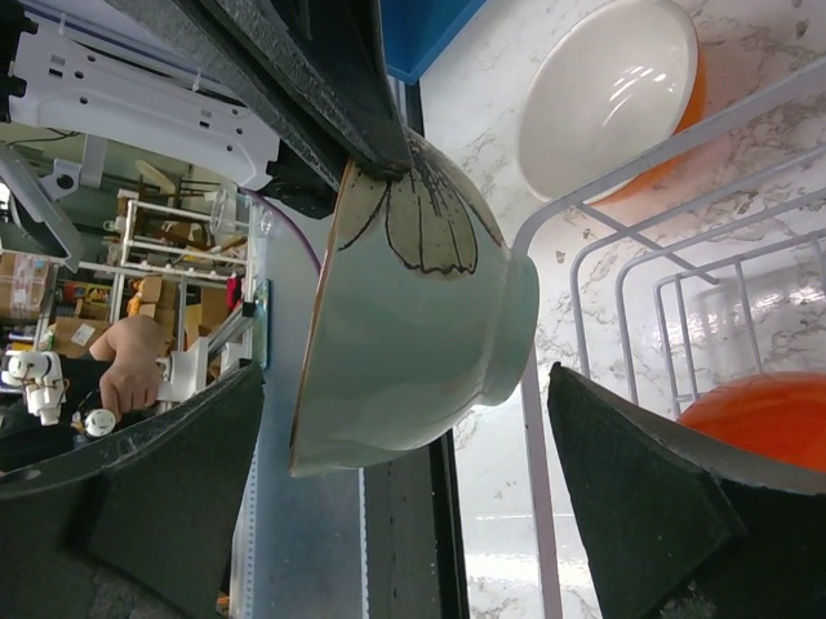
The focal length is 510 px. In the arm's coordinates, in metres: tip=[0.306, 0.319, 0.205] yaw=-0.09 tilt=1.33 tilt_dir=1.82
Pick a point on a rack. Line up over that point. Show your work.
Rack: at (718, 274)
Going straight down, the gripper lands at: (708, 412)
Error right in the image ~ 0.019 m
Error up in the image ~ 0.071 m
Image right, in the arm's axes = (cos(yaw), sin(yaw)) = (cos(-0.09), sin(-0.09)) = (0.996, -0.090)
Image up, in the arm's axes = (-sin(yaw), cos(yaw)) = (0.090, 0.996)
Move = error right * image right + error up * image up = 0.019 * (0.996, -0.090) + 0.071 * (0.090, 0.996) = (0.025, 0.069) m
Goal = tip + move = (0.306, 0.319) + (0.025, 0.069) = (0.331, 0.388) m
Length of the move = sqrt(0.025**2 + 0.069**2) = 0.073 m
Lined up before the move (within 0.02 m)? 0.073 >= 0.02, so no
